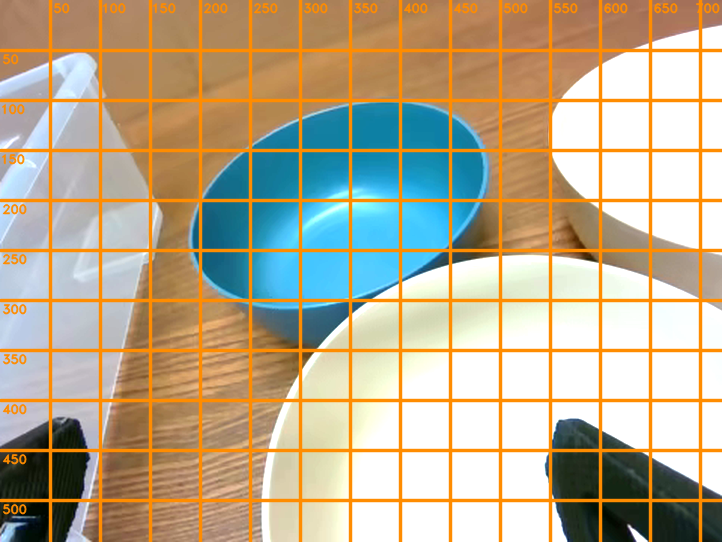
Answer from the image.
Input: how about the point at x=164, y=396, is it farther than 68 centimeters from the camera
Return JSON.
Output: {"answer": false}
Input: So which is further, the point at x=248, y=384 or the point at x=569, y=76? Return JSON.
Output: {"answer": "point at x=569, y=76"}
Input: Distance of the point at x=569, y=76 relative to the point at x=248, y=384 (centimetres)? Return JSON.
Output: {"answer_cm": 33.2}
